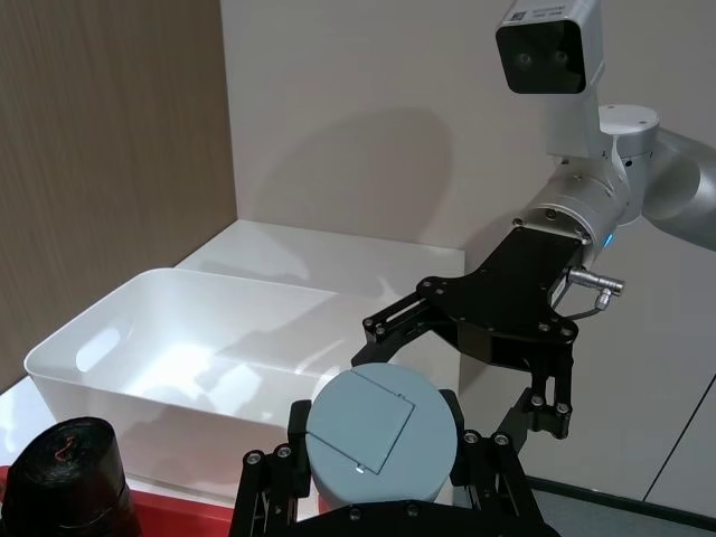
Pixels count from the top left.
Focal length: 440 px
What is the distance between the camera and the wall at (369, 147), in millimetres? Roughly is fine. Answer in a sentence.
The camera is 836 millimetres from the wall at (369, 147).
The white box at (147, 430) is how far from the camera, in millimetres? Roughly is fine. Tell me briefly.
Somewhere near 354 millimetres.
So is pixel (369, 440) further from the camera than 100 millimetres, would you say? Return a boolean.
true
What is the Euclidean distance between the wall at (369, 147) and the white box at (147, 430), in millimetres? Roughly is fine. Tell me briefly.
Around 629 millimetres.
